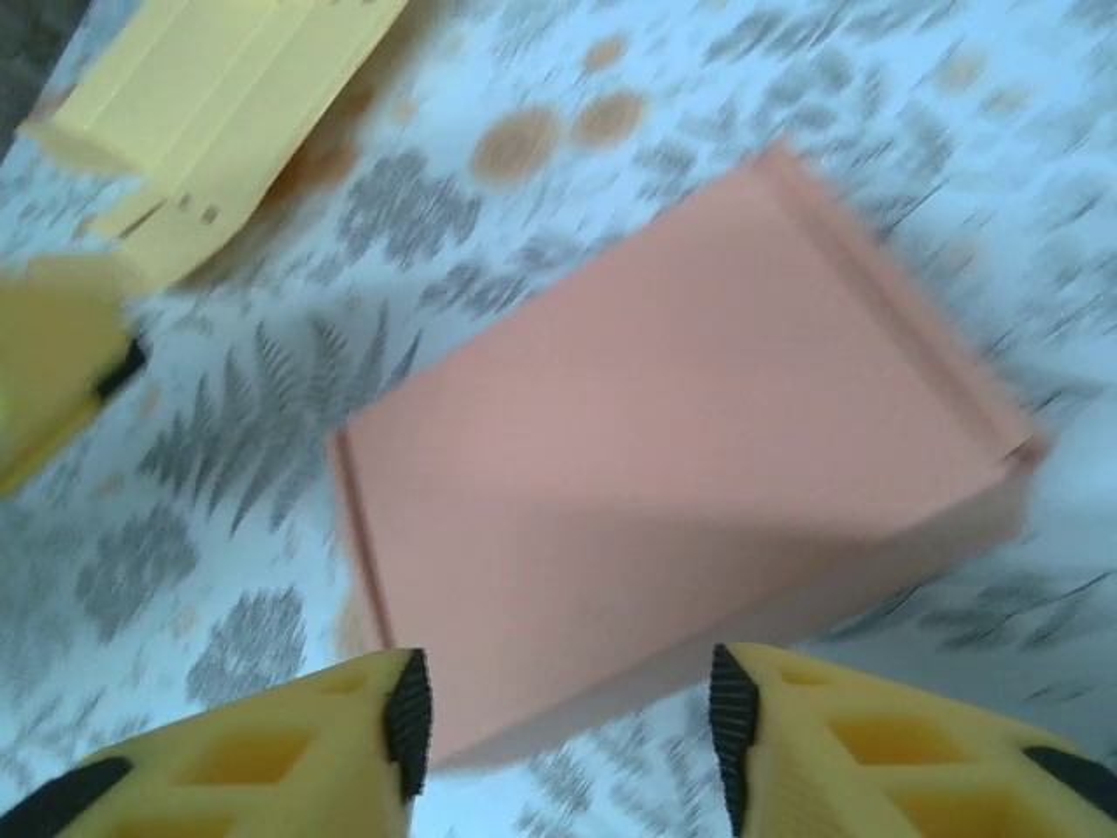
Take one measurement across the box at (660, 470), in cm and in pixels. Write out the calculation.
Actual size ≈ 15.2 cm
Edges: (367, 635), (936, 316)
Size in pixels = √((936 - 367)² + (635 - 316)²) = 652 px
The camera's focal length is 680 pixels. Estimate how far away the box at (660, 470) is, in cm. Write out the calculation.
Depth = focal length × actual size / size in pixels = 680 × 15.2 / 652 = 15.9 cm
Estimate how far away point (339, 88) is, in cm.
30.6
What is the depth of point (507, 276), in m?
0.257
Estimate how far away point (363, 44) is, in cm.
31.5
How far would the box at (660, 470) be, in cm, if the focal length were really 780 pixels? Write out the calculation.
Depth = focal length × actual size / size in pixels = 780 × 15.2 / 652 = 18.2 cm
